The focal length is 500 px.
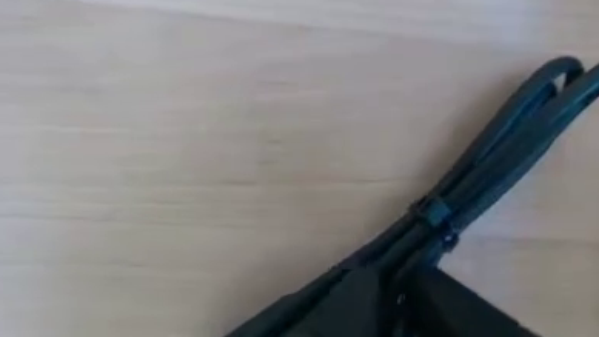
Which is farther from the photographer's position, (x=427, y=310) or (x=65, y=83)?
(x=65, y=83)

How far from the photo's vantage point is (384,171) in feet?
0.397

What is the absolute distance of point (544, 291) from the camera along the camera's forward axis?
12.3 cm

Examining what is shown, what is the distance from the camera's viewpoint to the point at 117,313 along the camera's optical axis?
0.384ft

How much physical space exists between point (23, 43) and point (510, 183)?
0.115m

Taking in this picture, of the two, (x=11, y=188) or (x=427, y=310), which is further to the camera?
(x=11, y=188)

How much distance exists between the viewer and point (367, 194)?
12.1cm

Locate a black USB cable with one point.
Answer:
[485, 179]

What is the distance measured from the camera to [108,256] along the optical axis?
11.7cm

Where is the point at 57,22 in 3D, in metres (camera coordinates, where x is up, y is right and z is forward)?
(0.032, -0.052, 0.117)

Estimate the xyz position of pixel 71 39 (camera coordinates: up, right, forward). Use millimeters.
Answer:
(28, -50, 117)

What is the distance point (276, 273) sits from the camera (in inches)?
4.69

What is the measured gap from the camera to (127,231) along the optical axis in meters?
0.117

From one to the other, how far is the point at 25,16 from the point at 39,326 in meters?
0.068

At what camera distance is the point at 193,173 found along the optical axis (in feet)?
0.389

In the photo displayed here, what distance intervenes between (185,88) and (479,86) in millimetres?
71

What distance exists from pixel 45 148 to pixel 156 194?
0.083 feet
